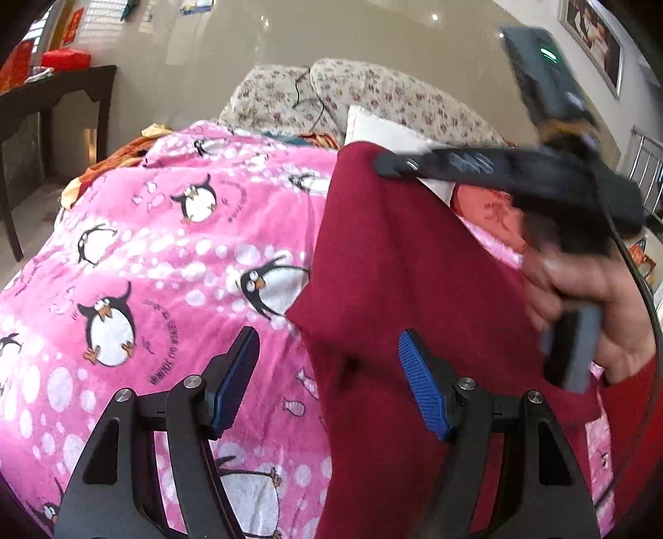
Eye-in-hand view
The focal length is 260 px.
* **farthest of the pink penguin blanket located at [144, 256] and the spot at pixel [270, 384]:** the pink penguin blanket located at [144, 256]
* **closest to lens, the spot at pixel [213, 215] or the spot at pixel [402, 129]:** the spot at pixel [213, 215]
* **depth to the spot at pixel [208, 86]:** 0.84 metres
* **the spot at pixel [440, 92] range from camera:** 0.70 metres
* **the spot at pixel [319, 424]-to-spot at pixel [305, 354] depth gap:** 0.03 metres
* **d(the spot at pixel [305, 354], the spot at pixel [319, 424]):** 0.05 metres
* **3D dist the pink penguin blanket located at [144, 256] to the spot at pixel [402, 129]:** 0.78 metres
